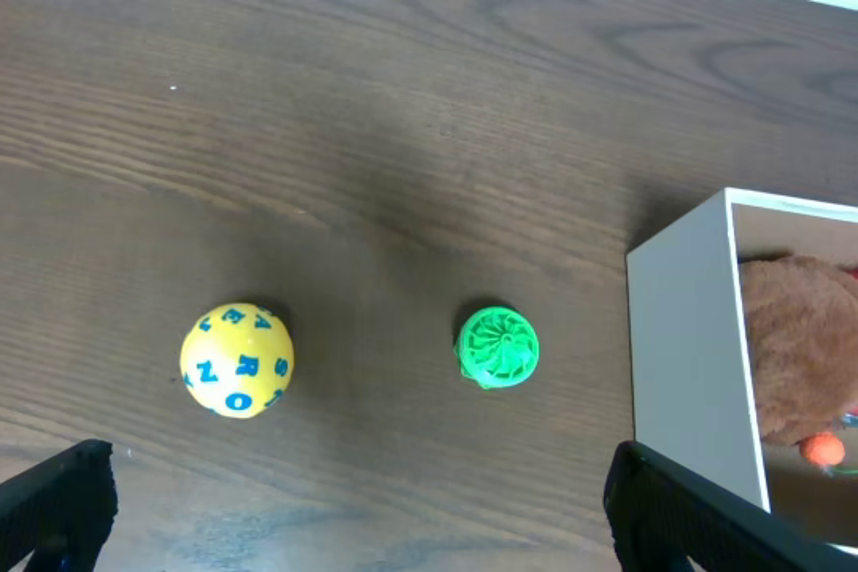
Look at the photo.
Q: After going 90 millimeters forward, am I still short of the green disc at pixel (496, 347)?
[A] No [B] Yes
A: [B]
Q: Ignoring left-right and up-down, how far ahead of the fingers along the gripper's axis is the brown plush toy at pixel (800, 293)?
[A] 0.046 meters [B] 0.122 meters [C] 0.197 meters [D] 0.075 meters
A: [C]
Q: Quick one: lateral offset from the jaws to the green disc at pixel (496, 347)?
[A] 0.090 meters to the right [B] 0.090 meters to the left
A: [A]
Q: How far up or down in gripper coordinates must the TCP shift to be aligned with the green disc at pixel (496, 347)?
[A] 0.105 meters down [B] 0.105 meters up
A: [A]
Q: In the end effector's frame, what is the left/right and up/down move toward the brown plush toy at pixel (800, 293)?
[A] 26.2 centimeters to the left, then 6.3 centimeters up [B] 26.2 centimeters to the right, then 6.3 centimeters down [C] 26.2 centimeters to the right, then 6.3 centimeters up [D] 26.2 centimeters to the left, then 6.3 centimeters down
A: [B]
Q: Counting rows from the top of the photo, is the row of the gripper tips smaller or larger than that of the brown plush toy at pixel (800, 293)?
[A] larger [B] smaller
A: [A]
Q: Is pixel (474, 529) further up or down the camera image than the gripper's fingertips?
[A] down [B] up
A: [A]
